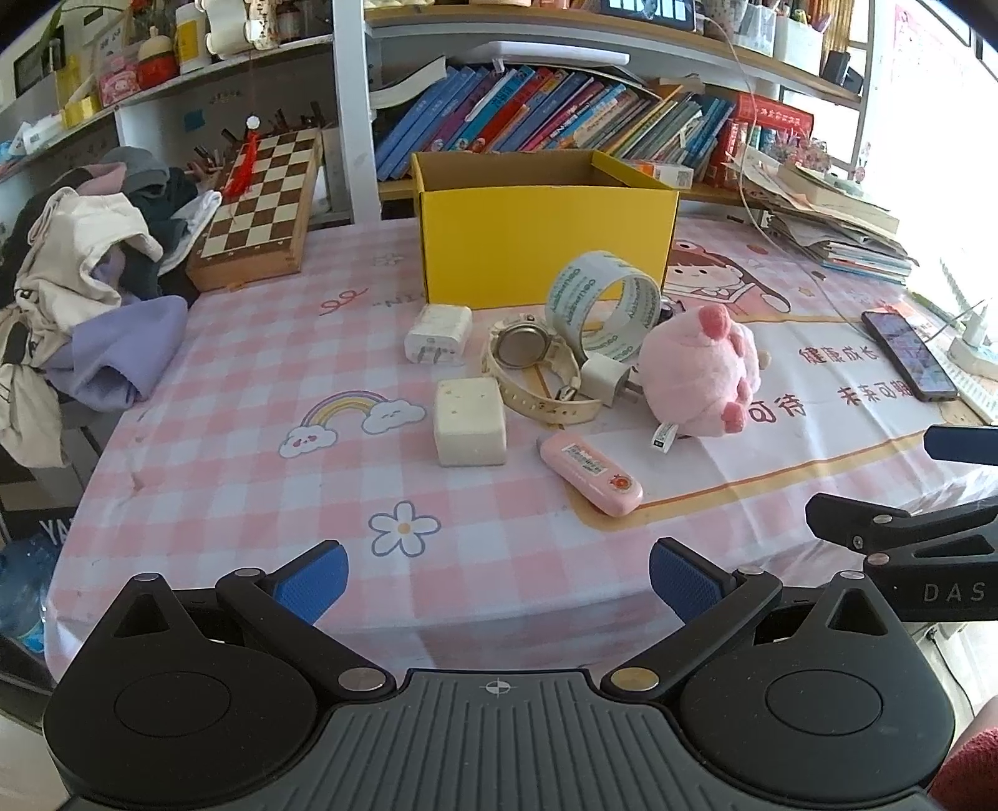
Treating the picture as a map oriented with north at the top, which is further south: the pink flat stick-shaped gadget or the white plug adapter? the pink flat stick-shaped gadget
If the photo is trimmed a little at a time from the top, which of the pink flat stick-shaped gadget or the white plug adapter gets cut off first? the white plug adapter
